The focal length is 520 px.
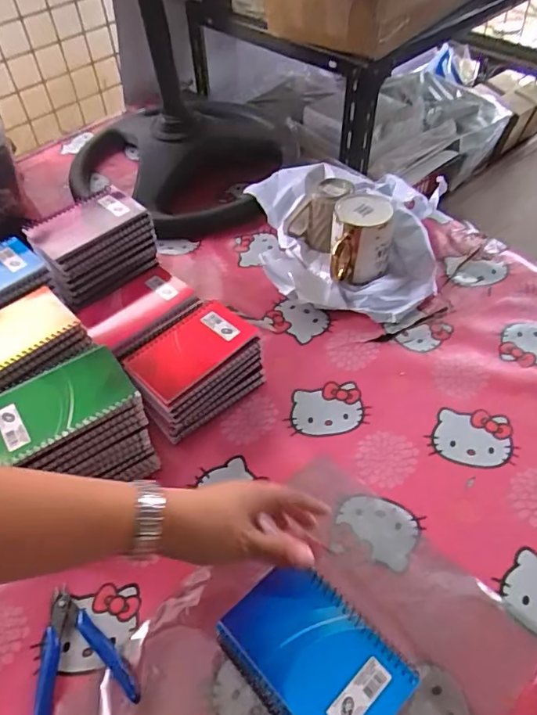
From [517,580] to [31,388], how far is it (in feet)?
1.564

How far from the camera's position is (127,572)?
488 millimetres

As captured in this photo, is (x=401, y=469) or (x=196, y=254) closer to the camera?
(x=401, y=469)

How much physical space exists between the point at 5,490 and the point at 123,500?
7.6 centimetres

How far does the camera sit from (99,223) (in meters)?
0.644

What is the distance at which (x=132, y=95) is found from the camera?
109.0cm

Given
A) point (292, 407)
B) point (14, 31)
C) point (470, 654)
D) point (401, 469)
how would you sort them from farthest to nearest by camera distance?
point (14, 31) → point (292, 407) → point (401, 469) → point (470, 654)

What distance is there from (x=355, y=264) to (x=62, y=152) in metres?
0.650

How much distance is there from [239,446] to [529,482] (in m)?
0.301

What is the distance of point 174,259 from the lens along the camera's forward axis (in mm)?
771

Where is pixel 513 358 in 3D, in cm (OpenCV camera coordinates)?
(29.6, 0.1, 62.2)

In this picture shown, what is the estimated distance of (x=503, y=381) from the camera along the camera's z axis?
0.602 m

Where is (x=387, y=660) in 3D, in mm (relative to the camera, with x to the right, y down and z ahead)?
(88, 224, 382)

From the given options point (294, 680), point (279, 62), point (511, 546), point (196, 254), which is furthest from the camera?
point (279, 62)

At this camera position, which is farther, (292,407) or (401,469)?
(292,407)

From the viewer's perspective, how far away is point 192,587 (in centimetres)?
47.3

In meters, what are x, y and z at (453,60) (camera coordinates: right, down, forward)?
(0.525, -0.842, 1.463)

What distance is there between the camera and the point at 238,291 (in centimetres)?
73.8

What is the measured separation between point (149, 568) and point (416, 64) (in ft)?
5.044

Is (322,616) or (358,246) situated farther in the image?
(358,246)

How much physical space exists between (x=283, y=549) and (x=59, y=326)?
319mm

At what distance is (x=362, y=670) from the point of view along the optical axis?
14.87 inches

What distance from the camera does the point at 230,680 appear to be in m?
0.428
